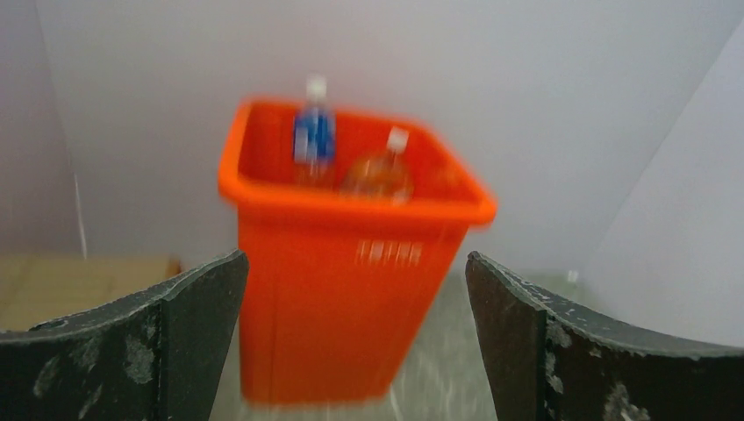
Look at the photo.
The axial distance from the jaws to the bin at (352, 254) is 5.5 inches.
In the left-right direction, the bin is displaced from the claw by 0.6 inches left.
